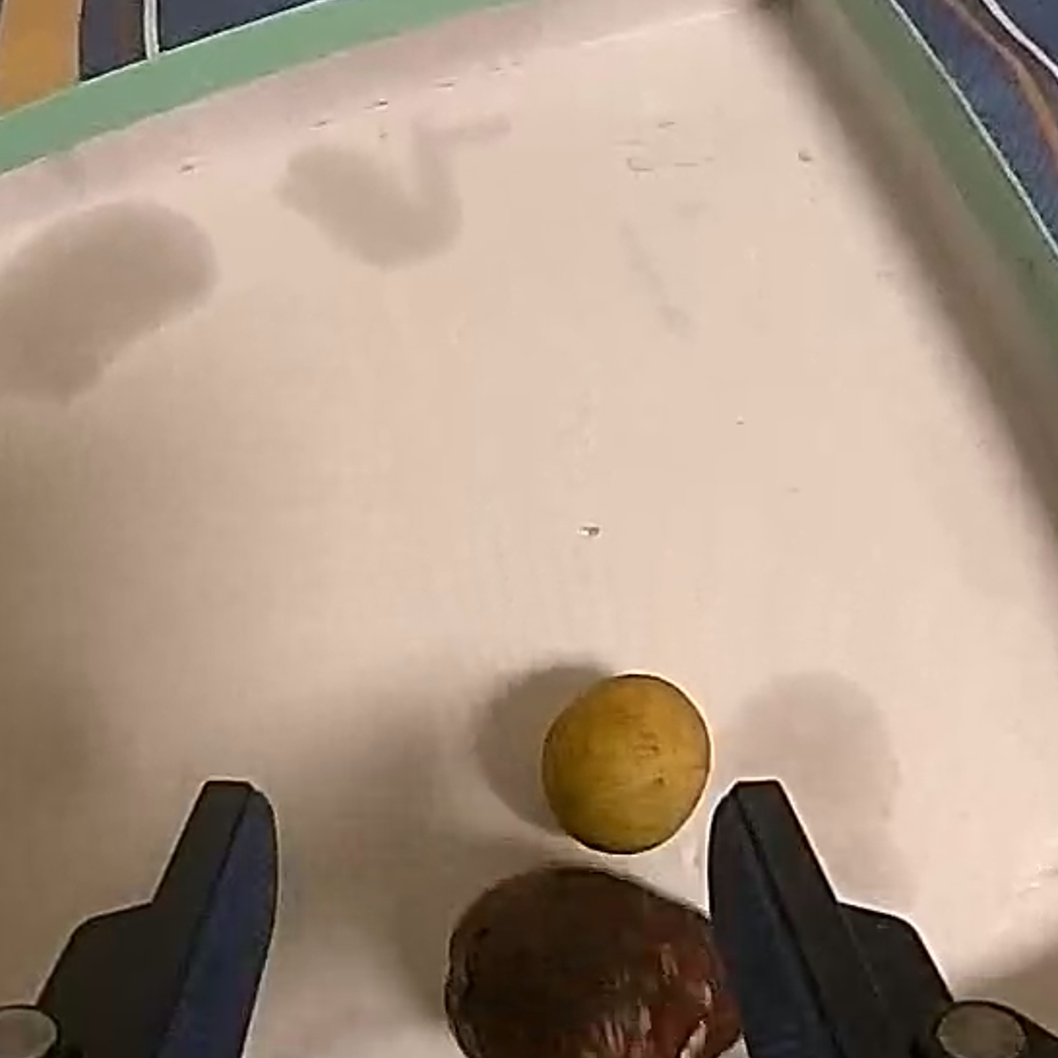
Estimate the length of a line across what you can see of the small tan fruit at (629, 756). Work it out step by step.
Actual span ~ 2.7 cm
Endpoints: (574, 840), (677, 685)
Apparent span = sqrt((677 - 574)**2 + (840 - 685)**2) = 186 px
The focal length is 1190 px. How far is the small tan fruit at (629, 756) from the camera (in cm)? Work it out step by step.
Distance from the camera = focal length * actual span / apparent span = 1190 * 2.7 / 186 = 17.3 cm
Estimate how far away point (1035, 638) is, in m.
0.184
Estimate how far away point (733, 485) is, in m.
0.204
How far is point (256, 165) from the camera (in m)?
0.253
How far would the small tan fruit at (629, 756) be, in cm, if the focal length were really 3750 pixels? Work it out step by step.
Distance from the camera = focal length * actual span / apparent span = 3750 * 2.7 / 186 = 54.4 cm
